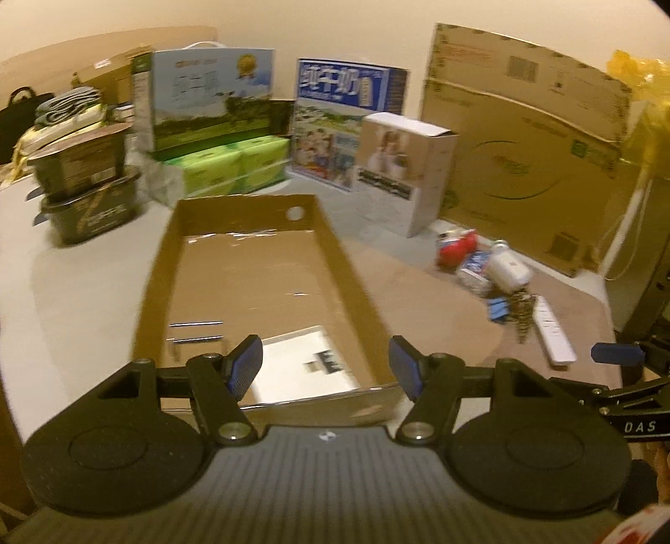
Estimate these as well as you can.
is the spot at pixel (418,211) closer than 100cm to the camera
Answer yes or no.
Yes
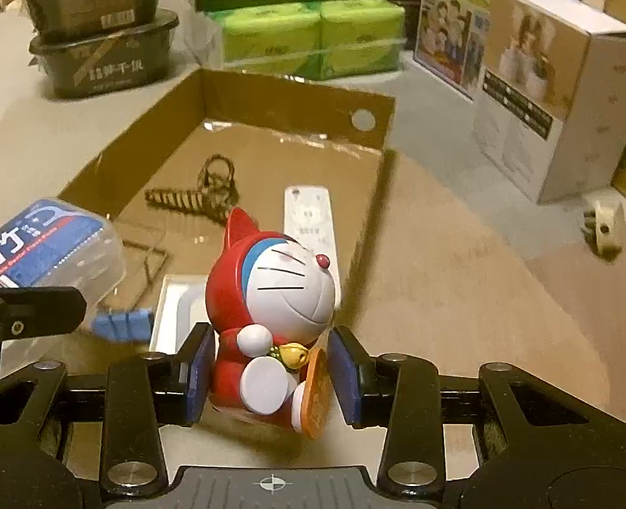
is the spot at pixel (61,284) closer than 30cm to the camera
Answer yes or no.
Yes
